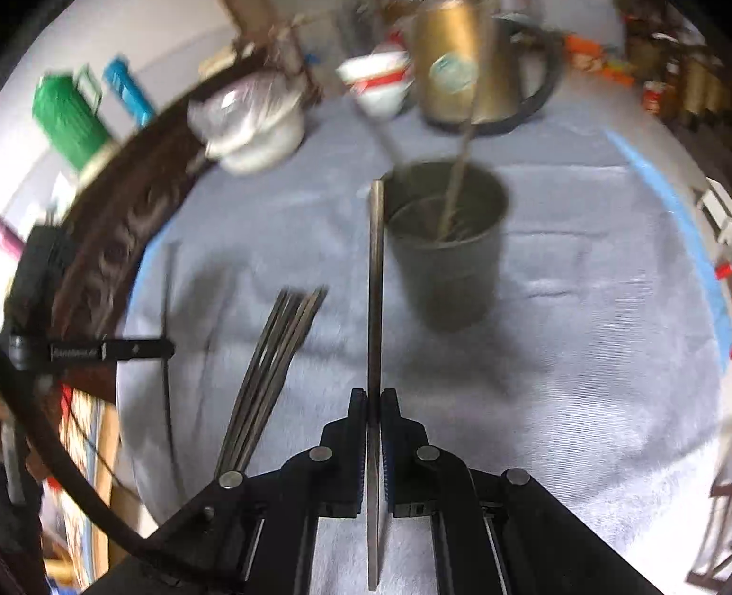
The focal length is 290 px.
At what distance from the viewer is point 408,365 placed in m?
0.205

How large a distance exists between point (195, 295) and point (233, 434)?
0.637ft

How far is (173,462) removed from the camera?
21.2 cm

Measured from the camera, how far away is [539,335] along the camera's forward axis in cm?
18.6

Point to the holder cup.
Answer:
(446, 242)

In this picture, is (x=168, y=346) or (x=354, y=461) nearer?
(x=354, y=461)

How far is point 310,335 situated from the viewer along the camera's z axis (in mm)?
242

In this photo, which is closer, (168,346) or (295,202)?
(168,346)

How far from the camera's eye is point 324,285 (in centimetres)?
26.7

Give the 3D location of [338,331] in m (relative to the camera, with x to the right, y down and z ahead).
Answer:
(-0.022, 0.028, 0.237)

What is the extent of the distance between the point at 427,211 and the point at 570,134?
0.351 m

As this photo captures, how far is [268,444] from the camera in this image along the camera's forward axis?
201mm

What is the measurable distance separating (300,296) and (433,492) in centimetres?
22.0

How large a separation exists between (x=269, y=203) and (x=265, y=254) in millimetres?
103

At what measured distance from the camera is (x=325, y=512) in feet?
0.194

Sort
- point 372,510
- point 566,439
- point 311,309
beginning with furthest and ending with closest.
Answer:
point 311,309
point 566,439
point 372,510

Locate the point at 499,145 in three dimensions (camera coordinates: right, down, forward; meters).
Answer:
(0.173, -0.203, 0.317)

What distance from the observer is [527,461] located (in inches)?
5.71
